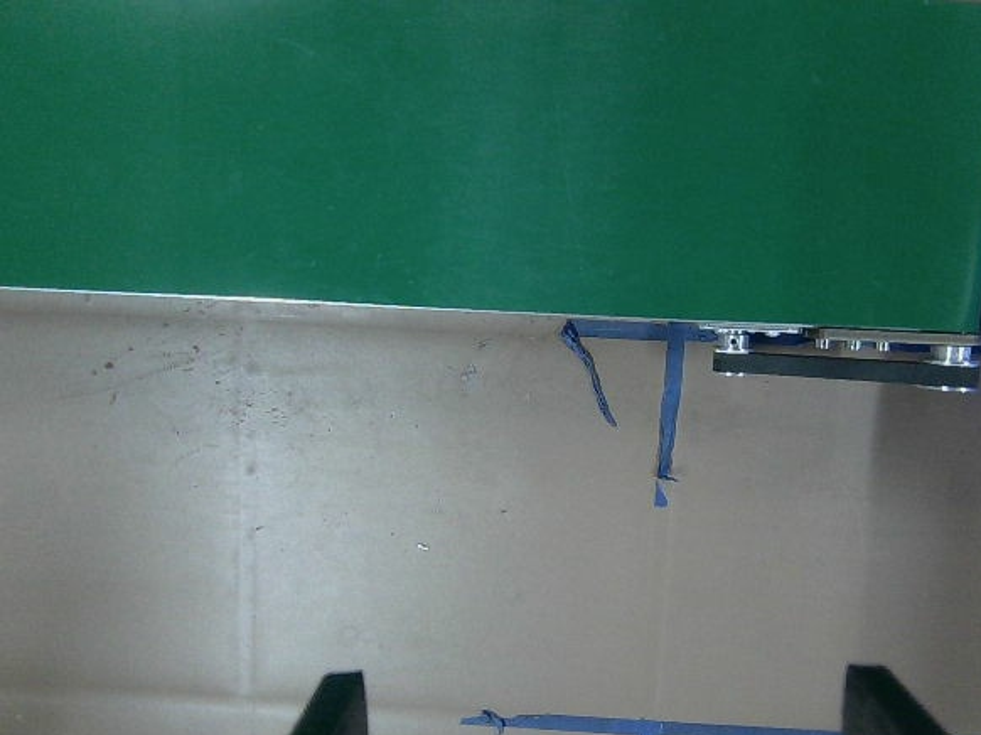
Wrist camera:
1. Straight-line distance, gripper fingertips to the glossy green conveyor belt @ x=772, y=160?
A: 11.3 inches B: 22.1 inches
A
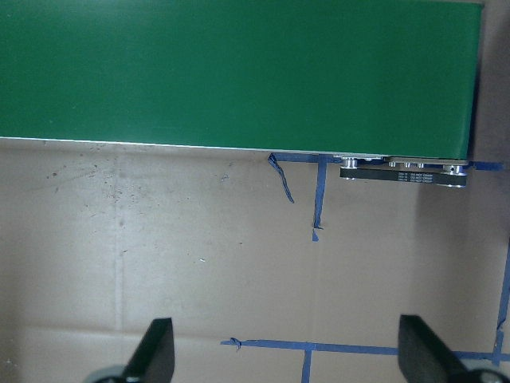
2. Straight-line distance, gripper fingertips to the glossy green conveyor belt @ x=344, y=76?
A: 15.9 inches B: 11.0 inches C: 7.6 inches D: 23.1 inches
B
